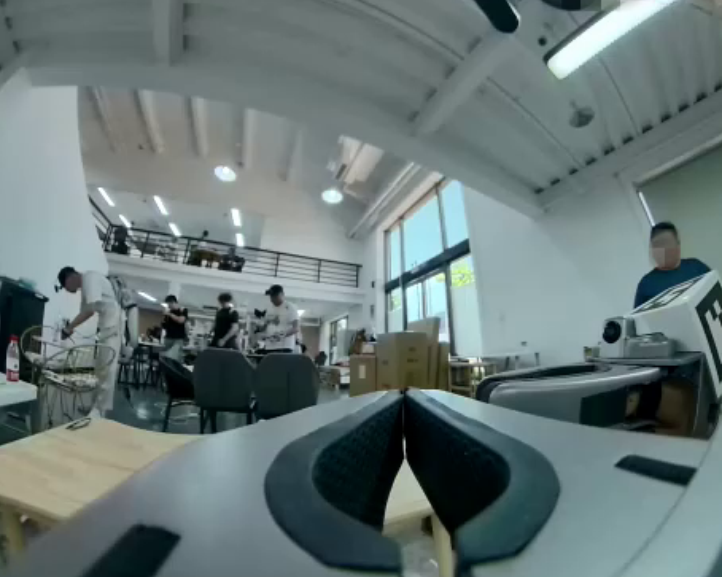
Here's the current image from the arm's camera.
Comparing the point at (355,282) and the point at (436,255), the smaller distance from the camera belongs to the point at (436,255).
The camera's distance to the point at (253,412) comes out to 1.51 metres.
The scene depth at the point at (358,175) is 5.25 metres.
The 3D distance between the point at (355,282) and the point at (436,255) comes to 2.45 metres.
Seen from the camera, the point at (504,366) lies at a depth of 2.43 metres.
